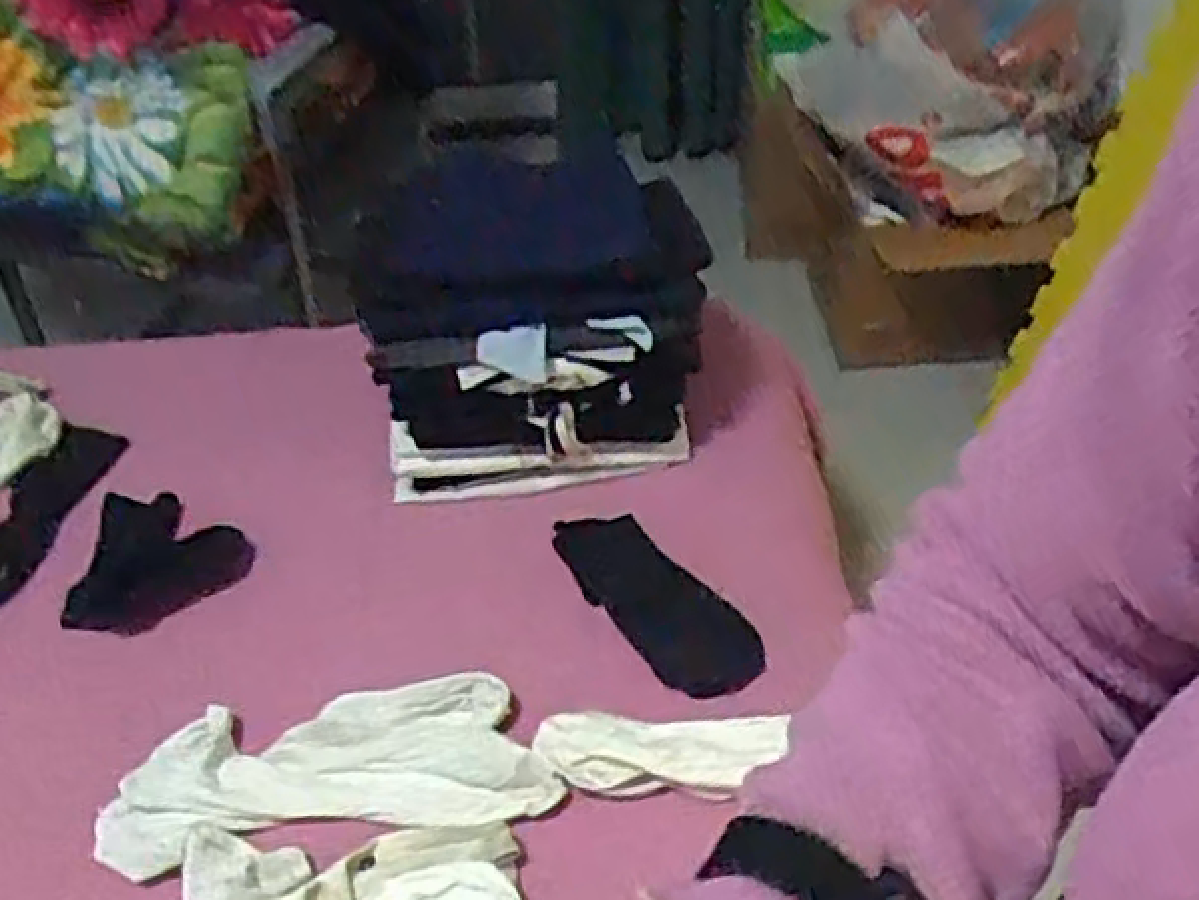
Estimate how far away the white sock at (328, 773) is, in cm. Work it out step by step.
Endpoints: (93, 856), (561, 779)
Actual span ≈ 34.5 cm
Span in the image = √((561 - 93)² + (856 - 779)²) = 474 px
Focal length ≈ 1140 px
Depth = focal length · actual span / span in the image = 1140 · 34.5 / 474 = 83.0 cm
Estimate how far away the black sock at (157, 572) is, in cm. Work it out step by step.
Endpoints: (60, 622), (255, 549)
Actual span ≈ 18.0 cm
Span in the image = √((255 - 60)² + (622 - 549)²) = 208 px
Depth = focal length · actual span / span in the image = 1140 · 18.0 / 208 = 98.7 cm
